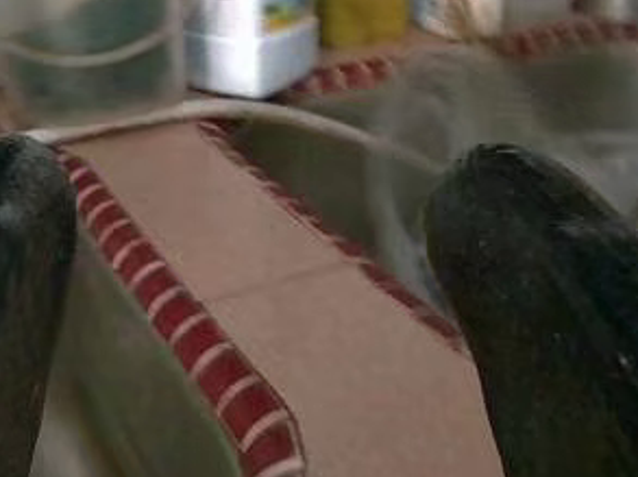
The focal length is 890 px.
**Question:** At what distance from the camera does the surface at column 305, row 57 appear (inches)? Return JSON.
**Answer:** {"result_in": 20.5}

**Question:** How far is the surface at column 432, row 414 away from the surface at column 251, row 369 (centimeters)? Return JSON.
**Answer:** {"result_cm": 5.7}

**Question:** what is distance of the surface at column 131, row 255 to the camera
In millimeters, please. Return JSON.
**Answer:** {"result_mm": 352}

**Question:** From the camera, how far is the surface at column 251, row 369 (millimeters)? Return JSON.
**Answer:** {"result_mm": 288}

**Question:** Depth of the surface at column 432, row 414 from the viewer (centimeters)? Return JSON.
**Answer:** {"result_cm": 27.0}

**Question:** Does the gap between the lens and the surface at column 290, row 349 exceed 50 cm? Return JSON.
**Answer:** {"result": false}

